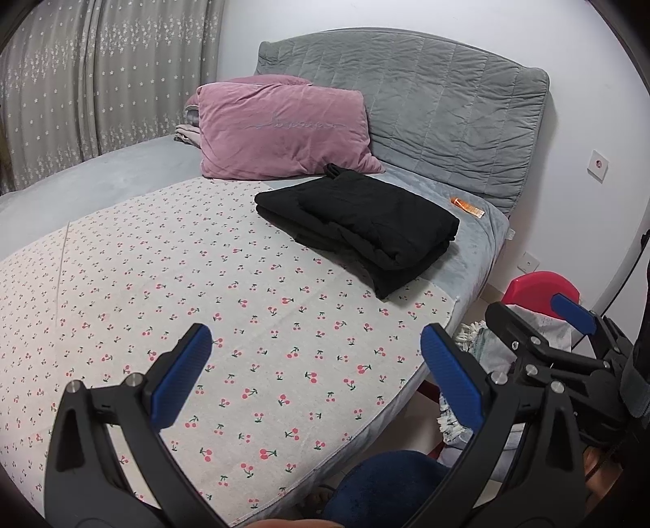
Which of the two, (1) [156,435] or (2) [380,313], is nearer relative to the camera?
(1) [156,435]

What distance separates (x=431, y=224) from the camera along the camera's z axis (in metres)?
0.383

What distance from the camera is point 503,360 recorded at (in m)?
0.277

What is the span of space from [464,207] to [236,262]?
0.674 m

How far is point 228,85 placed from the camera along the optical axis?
653mm

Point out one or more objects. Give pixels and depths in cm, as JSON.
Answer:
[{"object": "small orange tube", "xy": [467, 206], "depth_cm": 66.5}, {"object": "grey quilted headboard", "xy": [439, 102], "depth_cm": 71.6}, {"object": "cream cherry-print cloth", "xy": [271, 365], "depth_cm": 25.7}, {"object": "bulky black garment", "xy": [358, 228], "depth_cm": 34.7}, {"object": "pink velvet pillow", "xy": [280, 126], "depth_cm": 68.7}, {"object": "pale grey plush bed cover", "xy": [471, 252], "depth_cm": 48.0}]

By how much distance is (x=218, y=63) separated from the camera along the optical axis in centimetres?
196.1

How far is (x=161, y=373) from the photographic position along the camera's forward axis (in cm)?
6.7

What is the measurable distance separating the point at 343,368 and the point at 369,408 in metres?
0.057

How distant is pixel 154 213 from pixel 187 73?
231.7cm

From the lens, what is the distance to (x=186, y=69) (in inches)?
67.15

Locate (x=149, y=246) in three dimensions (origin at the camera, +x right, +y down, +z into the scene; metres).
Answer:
(-0.316, -0.022, 0.403)

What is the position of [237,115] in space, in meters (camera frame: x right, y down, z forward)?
(-0.234, -0.433, 0.646)

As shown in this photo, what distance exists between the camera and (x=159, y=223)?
46.9 centimetres

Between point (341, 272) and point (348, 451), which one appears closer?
point (348, 451)

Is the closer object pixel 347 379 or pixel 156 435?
pixel 156 435

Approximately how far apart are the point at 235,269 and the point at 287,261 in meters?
0.087

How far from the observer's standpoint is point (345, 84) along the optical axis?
1004 millimetres
